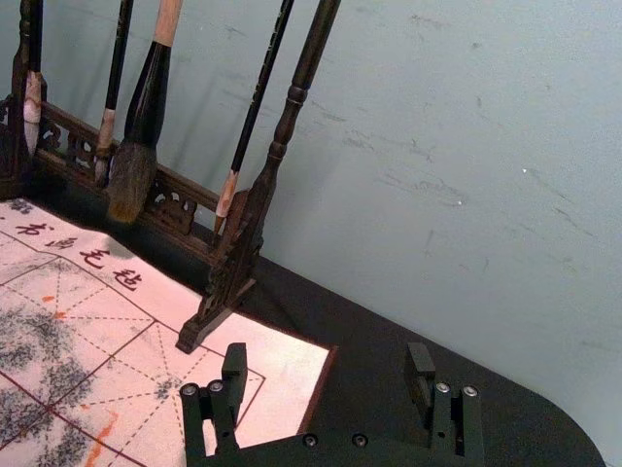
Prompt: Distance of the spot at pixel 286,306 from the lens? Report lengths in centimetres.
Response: About 38.1 cm

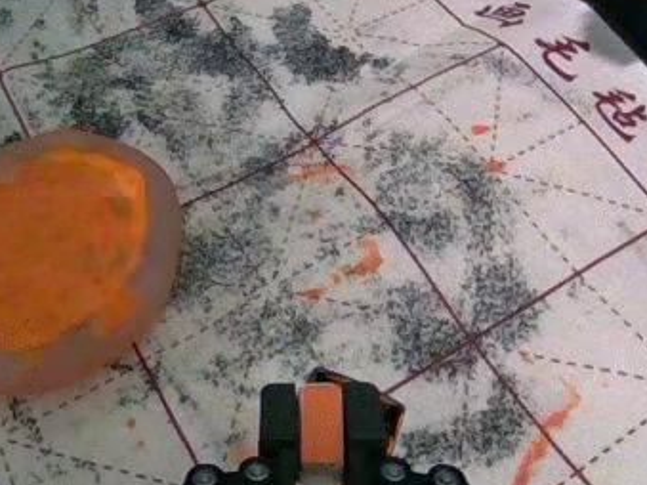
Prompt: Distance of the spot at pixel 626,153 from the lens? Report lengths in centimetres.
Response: About 30.3 cm

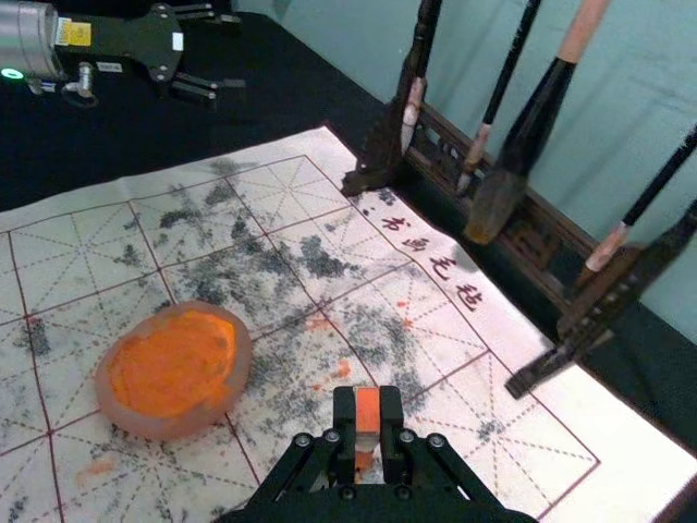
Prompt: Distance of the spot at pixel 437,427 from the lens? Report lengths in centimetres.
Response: About 29.0 cm

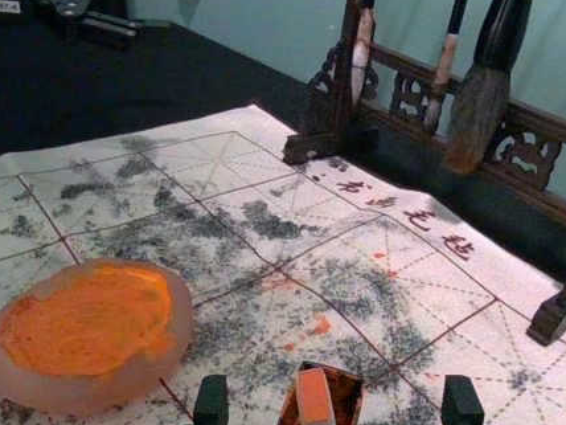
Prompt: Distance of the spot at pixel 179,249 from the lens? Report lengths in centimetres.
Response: About 34.1 cm

